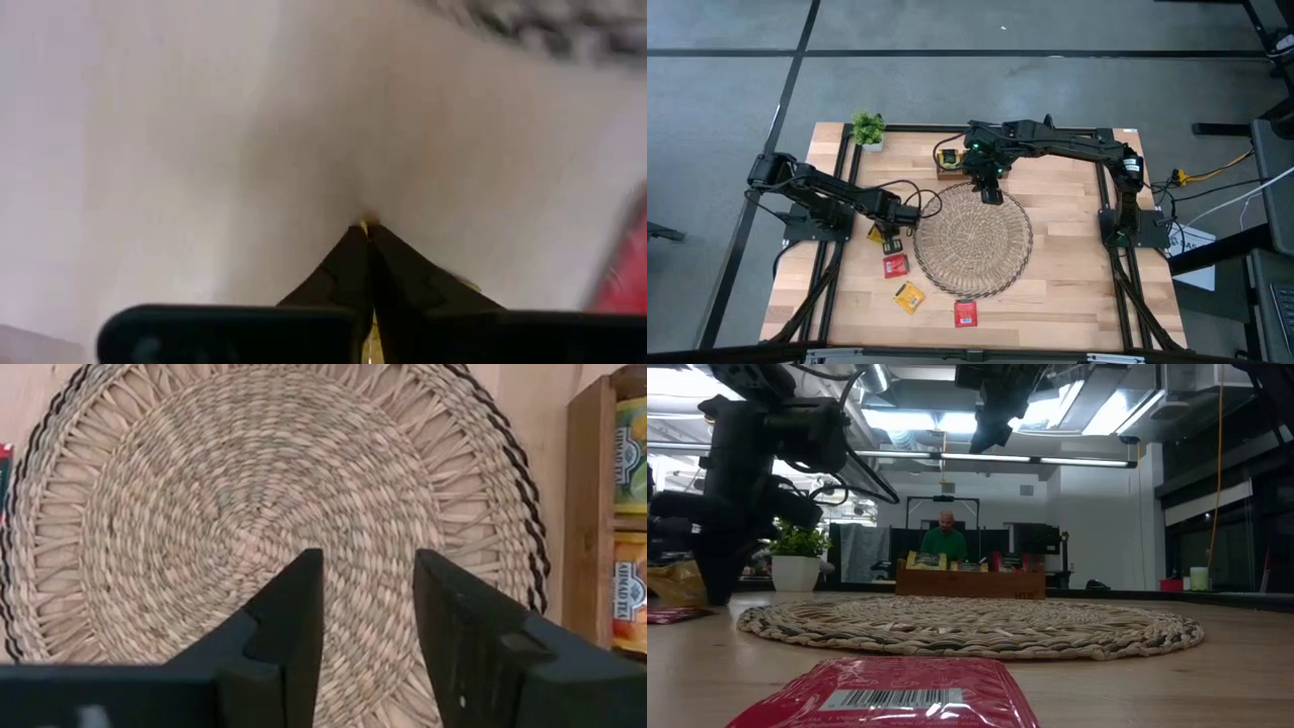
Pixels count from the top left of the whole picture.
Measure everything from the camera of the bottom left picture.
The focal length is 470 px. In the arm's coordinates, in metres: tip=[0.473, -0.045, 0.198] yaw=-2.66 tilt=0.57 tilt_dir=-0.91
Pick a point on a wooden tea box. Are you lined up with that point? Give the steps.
Wooden tea box: pixel (604, 507)
Going straight down, the gripper lands at: (369, 592)
Gap right in the picture ≈ 0.128 m
Gap up in the picture ≈ 0.045 m
Picture right, in the arm's axes = (cos(yaw), sin(yaw)) = (cos(-2.66), sin(-2.66)) = (-0.886, -0.463)
Picture up, in the arm's axes = (-sin(yaw), cos(yaw)) = (0.463, -0.886)
Move = gap right × picture right + gap up × picture up = 0.128 × (-0.886, -0.463) + 0.045 × (0.463, -0.886) = (-0.093, -0.099) m
Target = tip + move = (0.473, -0.045) + (-0.093, -0.099) = (0.380, -0.144) m
Distance to move = √((-0.093)² + (-0.099)²) = 0.136 m
Lined up (within 0.02 m)? 0.136 ≥ 0.02, so no
